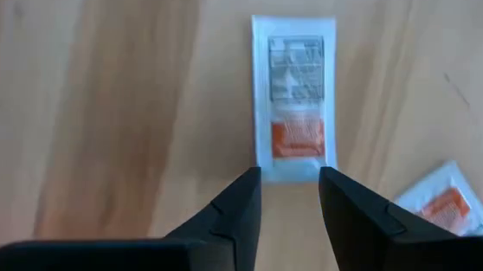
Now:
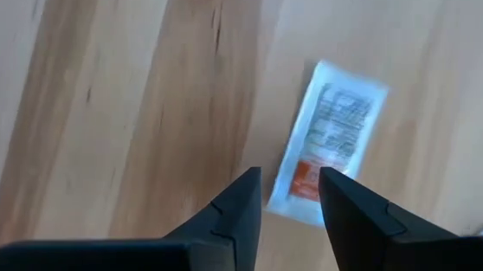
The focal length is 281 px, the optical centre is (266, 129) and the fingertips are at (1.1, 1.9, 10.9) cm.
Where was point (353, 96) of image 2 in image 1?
[303, 38]
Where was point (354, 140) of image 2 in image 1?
[318, 84]
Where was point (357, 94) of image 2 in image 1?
[306, 35]
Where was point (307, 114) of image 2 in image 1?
[263, 73]
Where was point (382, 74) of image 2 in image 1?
[327, 7]
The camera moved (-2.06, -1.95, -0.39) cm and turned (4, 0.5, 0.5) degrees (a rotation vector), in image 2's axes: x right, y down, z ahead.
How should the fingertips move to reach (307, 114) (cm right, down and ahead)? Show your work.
Match in image 1: (263, 73)
Lens distortion: small
With the camera's turn undone = (263, 73) rotated by (-4, -0.5, -0.5) degrees = (260, 93)
Shift in x = 260 - 307 = -47 px
Pixels from centre = 260 - 266 = -6 px
Depth = (focal length * move right - pixels from centre * move ahead) / shift = (281 * (-2.06) - (-6) * (-0.39)) / (-47) = (-578.86 - 2.34) / (-47) = -581.2 / (-47) = 12.4 cm
Right of the camera = (x - centre x) * depth / focal length = (307 - 266) * 12.4 / 281 = 1.8 cm
Down from the camera = (y - centre y) * depth / focal length = (114 - 129) * 12.4 / 281 = -0.7 cm
Offset = (right, down, depth) - fingertips = (1.8, -0.7, 12.4) - (1.1, 1.9, 10.9) = (0.7, -2.6, 1.5) cm
If I closed now, would that point be between the fingertips? no
